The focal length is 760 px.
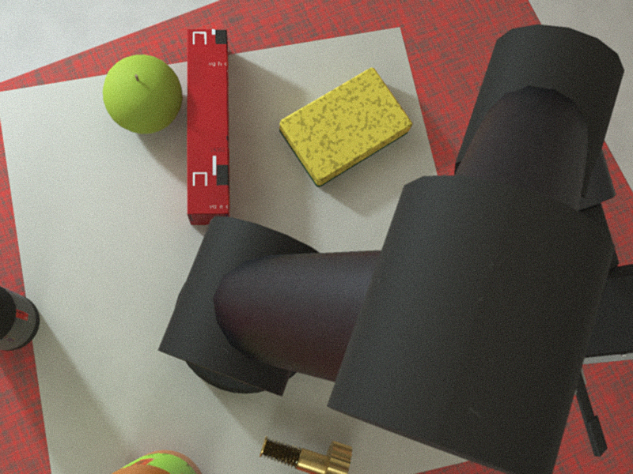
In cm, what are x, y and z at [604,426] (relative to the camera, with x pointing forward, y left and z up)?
(73.3, -27.7, -18.3)

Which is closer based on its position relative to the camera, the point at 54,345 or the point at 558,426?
the point at 558,426

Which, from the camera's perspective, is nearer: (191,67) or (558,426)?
(558,426)

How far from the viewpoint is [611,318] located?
22.30 inches

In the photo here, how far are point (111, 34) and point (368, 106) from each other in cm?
86.8

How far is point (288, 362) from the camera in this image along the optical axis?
0.459m

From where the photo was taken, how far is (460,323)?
301 mm

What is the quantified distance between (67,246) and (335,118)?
28.6 cm

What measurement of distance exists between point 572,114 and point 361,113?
271mm

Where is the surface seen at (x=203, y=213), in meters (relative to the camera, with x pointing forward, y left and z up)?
(0.696, 0.103, 0.021)

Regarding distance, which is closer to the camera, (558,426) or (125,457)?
(558,426)

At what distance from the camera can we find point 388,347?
31.2 centimetres

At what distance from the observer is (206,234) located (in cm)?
59.0

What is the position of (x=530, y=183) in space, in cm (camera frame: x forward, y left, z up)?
(40.2, -11.3, 2.8)

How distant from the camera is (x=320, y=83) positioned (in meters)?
0.780

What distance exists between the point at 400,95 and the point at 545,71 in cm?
25.4

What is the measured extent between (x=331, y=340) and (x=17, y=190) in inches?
18.26

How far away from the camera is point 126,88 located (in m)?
0.692

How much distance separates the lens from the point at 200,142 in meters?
0.709

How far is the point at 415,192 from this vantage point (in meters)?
0.342

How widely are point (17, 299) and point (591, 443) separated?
0.491 meters
